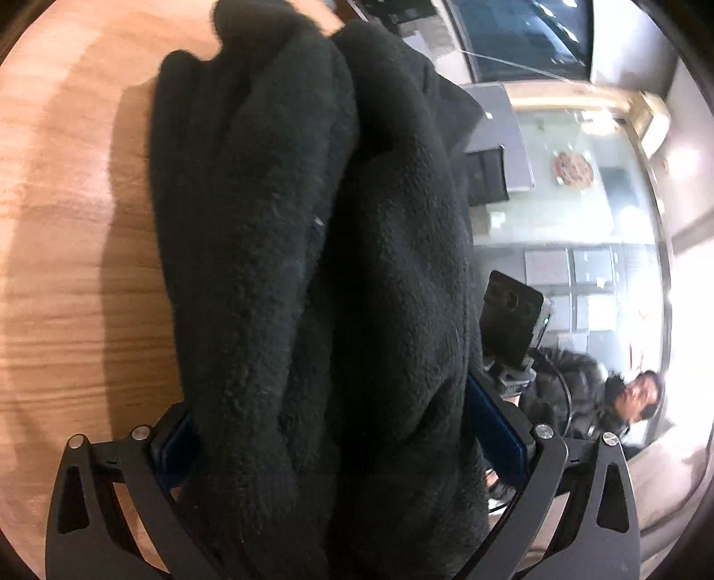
- Say the depth of the point at <525, 264>.
- Close to 1.46 metres.
- In terms of distance from the camera, by what margin does the point at <490, 263> exceed the point at <482, 155>?
- 0.45 metres behind.
- Distance of the point at <537, 229> from camera < 0.7 metres?
- No.
- need distance the point at <482, 155> to the point at <537, 229>
- ~0.66 metres
- How much distance lies between the point at <525, 264> and the point at <526, 213>, point to point?
- It's about 0.34 metres.
